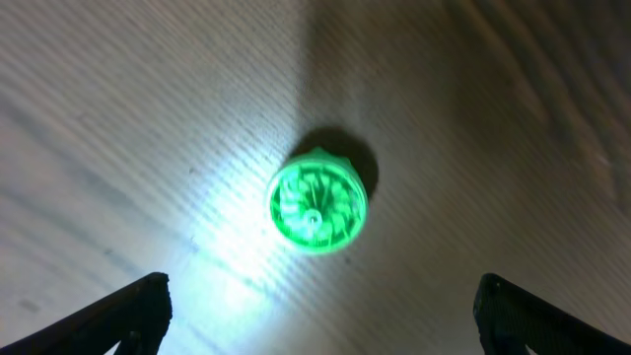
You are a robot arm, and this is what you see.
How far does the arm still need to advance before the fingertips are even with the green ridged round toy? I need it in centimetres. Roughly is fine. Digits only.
7
